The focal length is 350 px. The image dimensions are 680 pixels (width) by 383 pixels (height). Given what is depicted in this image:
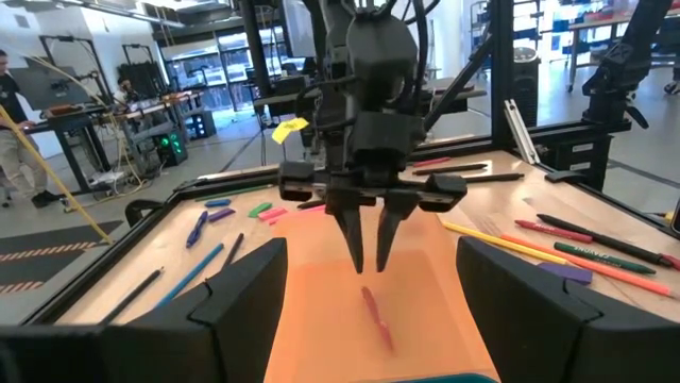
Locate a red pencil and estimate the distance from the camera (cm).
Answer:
[376, 317], 33.3 cm

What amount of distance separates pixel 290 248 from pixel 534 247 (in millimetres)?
312

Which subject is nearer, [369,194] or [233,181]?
[369,194]

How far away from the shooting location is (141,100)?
4490mm

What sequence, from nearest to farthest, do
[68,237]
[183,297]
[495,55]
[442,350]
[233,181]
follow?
[183,297]
[442,350]
[495,55]
[233,181]
[68,237]

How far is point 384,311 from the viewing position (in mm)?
344

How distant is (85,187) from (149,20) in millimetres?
2672

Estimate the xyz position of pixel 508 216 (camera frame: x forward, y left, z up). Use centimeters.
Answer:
(48.0, -23.2, -3.0)

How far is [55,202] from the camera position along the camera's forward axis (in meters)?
3.962

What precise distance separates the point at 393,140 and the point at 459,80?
48.8 centimetres

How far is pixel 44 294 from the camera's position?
2.139 metres

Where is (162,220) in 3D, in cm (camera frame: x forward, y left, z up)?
(66.5, 35.1, -5.0)

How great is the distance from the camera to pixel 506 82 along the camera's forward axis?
0.706m

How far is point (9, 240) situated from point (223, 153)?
7.756ft

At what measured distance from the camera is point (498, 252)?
0.298ft

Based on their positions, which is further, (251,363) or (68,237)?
(68,237)

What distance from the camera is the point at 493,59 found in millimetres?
700

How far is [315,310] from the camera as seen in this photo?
361 mm
